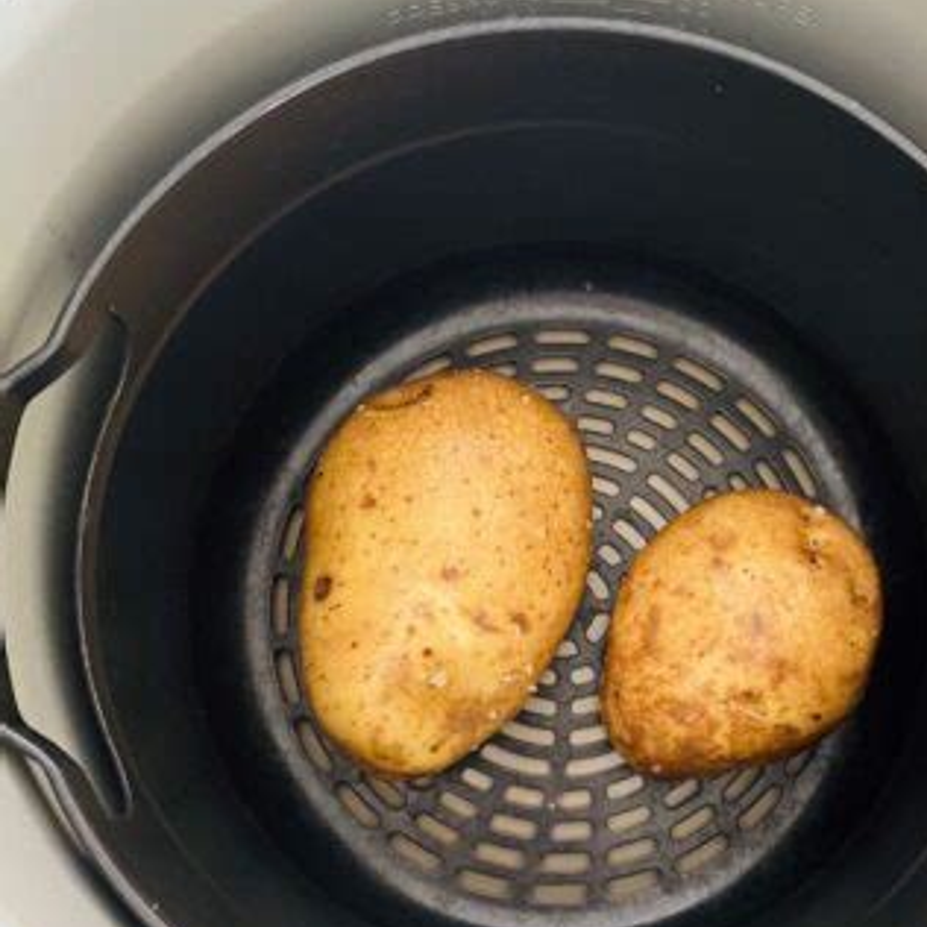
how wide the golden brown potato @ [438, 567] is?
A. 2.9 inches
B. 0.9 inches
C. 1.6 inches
A
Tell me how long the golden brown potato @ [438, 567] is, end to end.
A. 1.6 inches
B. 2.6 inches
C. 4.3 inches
C
